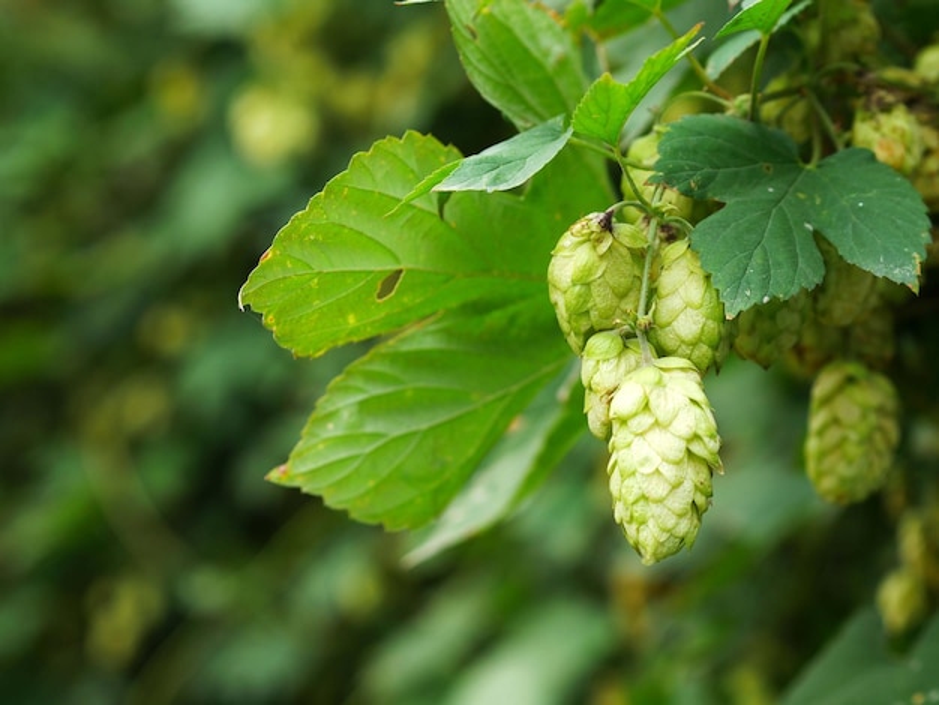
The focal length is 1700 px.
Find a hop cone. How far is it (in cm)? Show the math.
Location: (662, 456)
Endpoints: (656, 561), (665, 357)
Size in the image = sqrt((665 - 656)**2 + (561 - 357)**2) = 204 px
Real size ~ 3.8 cm
Depth = focal length * real size / size in the image = 1700 * 3.8 / 204 = 31.7 cm
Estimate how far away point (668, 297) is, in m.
0.332
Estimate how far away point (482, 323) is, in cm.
41.1
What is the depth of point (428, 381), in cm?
41.0
